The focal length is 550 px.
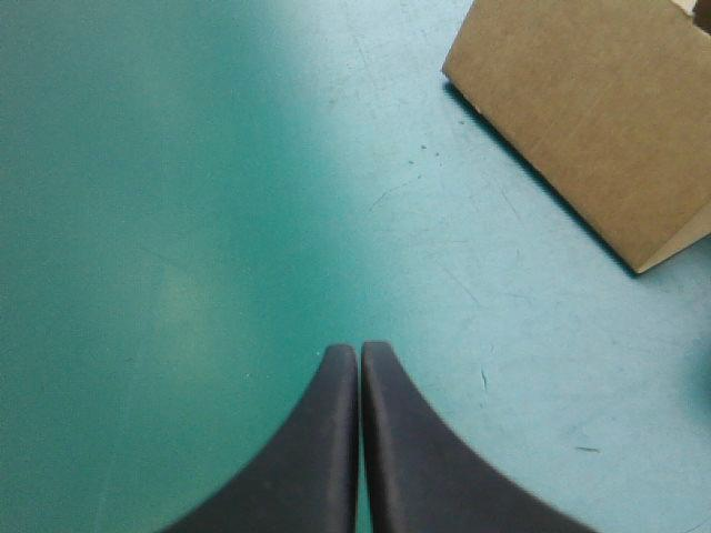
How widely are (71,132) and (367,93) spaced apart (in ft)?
0.752

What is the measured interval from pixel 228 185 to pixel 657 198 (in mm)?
248

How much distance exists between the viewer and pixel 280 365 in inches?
11.47

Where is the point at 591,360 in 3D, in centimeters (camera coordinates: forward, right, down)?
(26.1, 11.3, 5.7)

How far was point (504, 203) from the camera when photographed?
1.034 feet

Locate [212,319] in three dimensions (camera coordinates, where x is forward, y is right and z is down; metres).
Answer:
(0.314, -0.079, 0.046)

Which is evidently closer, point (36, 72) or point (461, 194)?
point (461, 194)

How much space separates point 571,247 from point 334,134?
0.167m

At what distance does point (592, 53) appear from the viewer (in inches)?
10.14

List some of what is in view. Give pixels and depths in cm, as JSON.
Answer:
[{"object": "box", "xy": [600, 111], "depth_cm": 26.4}]

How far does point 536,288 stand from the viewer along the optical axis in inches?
11.23

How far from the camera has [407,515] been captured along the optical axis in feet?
0.197

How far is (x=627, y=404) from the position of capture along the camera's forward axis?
24.9 centimetres

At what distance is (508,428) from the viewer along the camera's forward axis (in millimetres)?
253

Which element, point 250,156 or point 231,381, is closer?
point 231,381

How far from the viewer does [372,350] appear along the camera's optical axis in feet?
0.369

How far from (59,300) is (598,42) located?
33.2cm

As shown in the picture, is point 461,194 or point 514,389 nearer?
point 514,389
